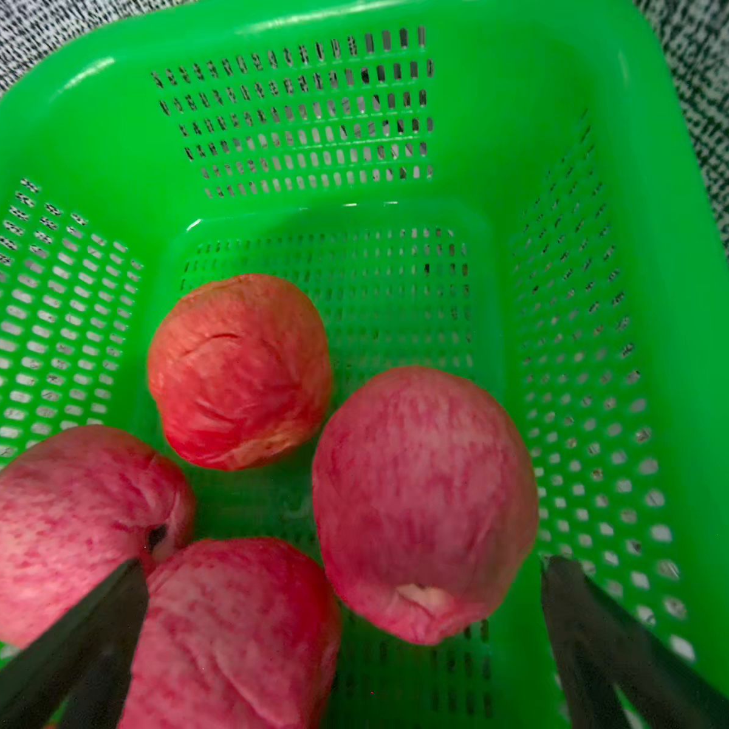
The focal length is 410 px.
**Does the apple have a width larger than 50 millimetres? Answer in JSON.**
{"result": true}

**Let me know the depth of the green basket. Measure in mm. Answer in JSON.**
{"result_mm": 199}

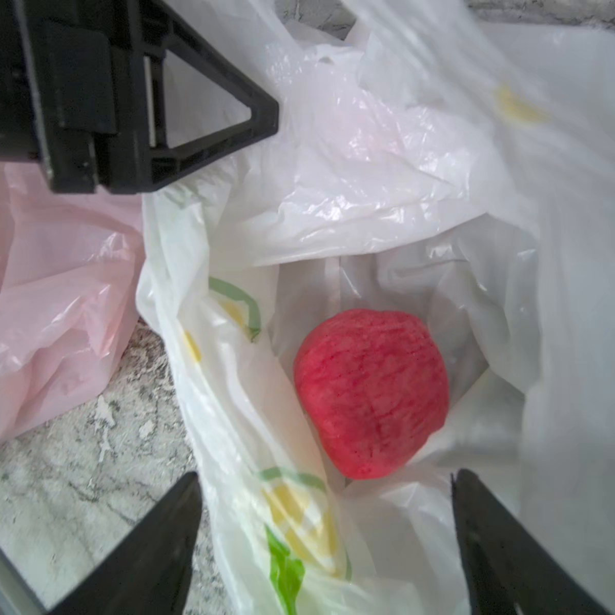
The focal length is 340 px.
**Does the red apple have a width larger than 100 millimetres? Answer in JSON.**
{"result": false}

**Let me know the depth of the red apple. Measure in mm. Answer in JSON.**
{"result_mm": 148}

